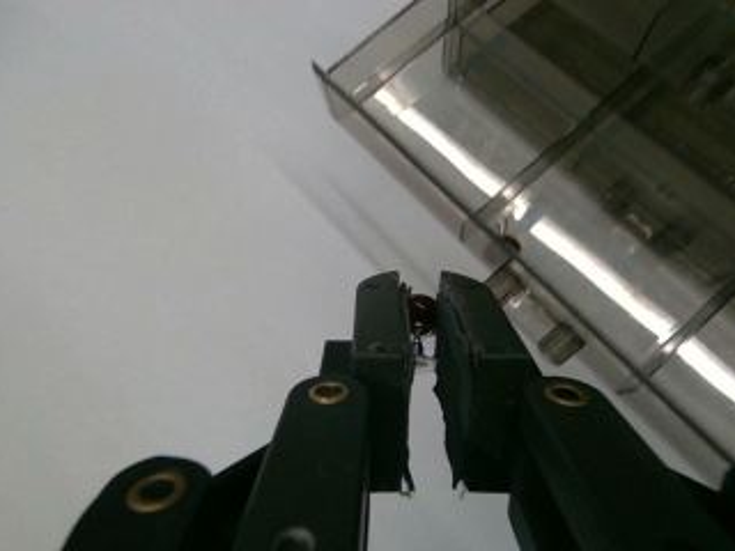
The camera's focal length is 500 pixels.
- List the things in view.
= There is a dark gripper, a small item with a dark red rounded part, a clear divided plastic container and a white surface.
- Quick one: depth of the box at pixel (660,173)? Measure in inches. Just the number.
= 6.9
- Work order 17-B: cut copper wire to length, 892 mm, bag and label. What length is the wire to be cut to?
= The wire is to be cut to 892 mm.
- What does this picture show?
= A dark two-fingered gripper holds a small item with a dark red, rounded part above a white surface, next to a clear plastic container with dividers.
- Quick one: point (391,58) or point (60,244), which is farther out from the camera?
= point (60,244)
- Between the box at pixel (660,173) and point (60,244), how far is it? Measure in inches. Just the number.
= 10.1
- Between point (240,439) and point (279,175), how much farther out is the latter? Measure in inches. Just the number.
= 1.4
